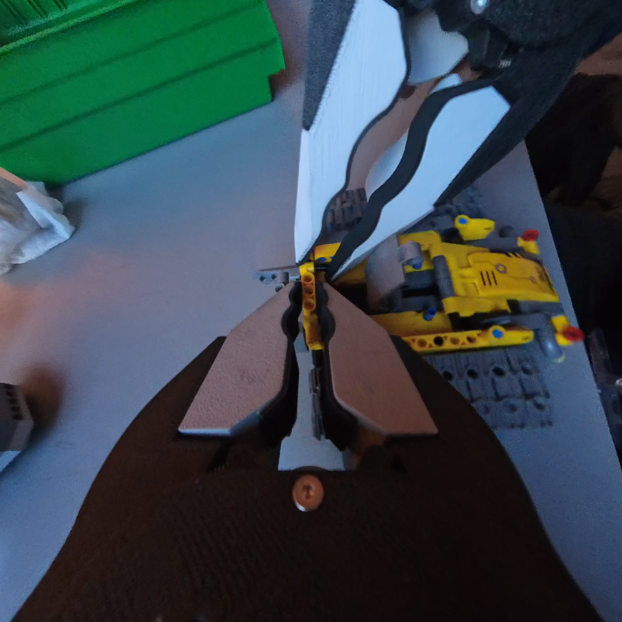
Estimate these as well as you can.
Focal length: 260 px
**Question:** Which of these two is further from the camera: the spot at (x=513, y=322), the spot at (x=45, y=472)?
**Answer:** spot at (x=45, y=472)

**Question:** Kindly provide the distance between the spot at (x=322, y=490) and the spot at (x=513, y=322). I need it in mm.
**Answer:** 133

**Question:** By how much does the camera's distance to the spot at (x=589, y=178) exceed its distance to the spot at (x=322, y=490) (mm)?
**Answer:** 577

